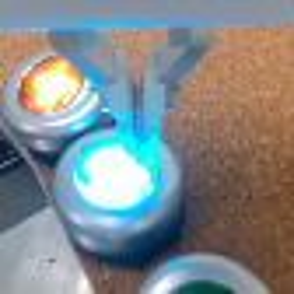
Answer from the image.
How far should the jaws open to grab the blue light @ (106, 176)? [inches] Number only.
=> 1.4
